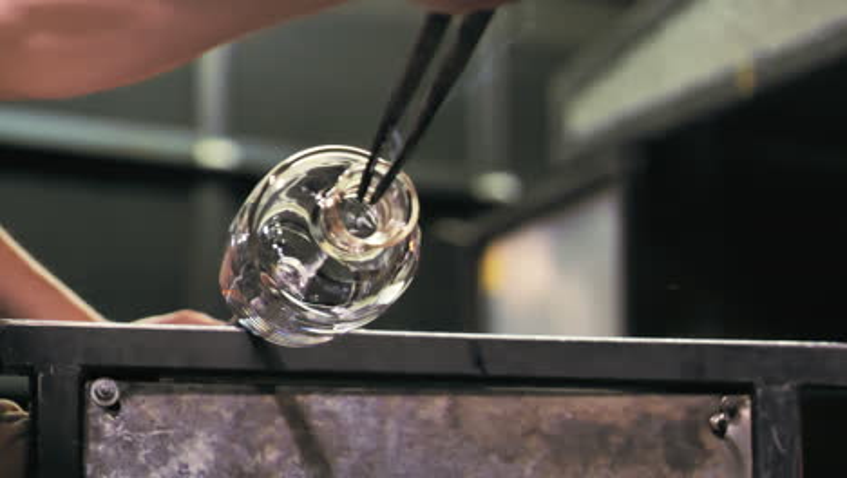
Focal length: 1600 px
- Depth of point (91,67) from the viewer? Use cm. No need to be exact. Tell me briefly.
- 90 centimetres.
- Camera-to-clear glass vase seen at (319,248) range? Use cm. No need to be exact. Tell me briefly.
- Maybe 86 centimetres.
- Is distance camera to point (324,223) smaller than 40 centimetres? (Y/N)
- N
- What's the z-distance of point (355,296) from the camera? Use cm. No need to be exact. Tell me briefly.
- 86 centimetres.
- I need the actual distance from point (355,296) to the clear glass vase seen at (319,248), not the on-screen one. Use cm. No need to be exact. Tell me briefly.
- Approximately 3 centimetres.
